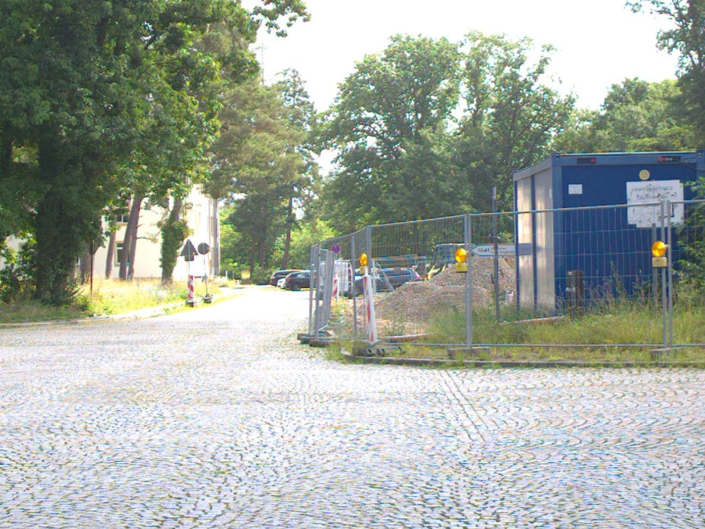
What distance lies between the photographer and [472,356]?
91.8 feet

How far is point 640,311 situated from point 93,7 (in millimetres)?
37087

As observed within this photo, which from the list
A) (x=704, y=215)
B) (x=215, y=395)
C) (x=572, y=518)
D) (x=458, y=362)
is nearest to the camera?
(x=572, y=518)

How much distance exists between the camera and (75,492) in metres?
13.2

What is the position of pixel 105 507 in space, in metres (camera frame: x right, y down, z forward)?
(-1.54, 1.50, 12.51)

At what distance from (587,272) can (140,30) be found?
31409mm

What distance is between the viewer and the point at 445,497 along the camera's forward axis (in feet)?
42.9

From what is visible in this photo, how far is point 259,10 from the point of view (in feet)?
217

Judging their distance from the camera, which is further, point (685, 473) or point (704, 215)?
point (704, 215)

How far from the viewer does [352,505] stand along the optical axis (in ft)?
41.3

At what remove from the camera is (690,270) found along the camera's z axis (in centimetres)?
2594

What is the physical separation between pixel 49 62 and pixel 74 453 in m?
46.5

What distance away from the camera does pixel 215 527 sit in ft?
38.0

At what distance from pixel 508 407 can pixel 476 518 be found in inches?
347

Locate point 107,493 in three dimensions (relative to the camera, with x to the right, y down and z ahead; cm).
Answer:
(-162, 150, 1330)

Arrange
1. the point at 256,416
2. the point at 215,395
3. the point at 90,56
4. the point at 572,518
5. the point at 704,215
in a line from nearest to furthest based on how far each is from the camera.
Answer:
1. the point at 572,518
2. the point at 256,416
3. the point at 215,395
4. the point at 704,215
5. the point at 90,56

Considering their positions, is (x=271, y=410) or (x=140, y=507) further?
(x=271, y=410)

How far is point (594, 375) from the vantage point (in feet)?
80.7

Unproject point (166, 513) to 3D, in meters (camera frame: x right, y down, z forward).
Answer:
(-1.13, 1.50, 12.20)

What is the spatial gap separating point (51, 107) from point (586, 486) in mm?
47355

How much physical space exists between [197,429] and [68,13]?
150 feet

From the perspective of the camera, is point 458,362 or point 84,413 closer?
point 84,413

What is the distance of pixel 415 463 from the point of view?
50.5 feet
